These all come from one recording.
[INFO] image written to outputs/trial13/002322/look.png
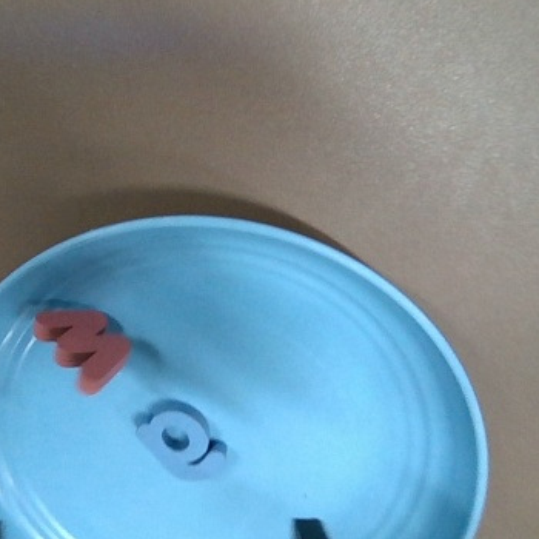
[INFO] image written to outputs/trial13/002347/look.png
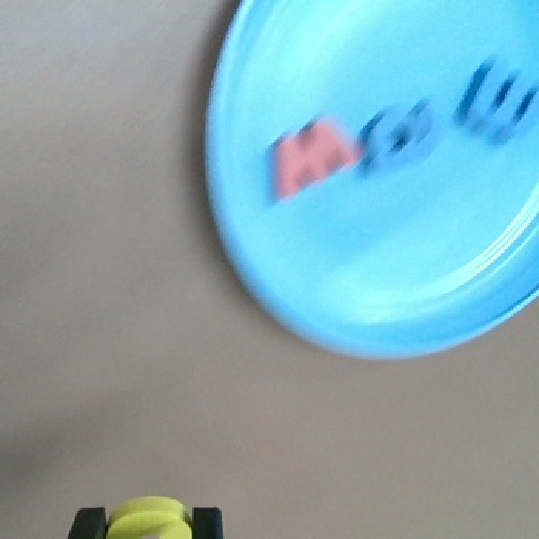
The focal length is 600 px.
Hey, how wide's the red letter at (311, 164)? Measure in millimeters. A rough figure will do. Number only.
22
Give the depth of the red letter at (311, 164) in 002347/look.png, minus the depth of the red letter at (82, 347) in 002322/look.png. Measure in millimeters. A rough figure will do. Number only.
35
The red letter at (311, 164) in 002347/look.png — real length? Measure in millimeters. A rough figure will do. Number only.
34
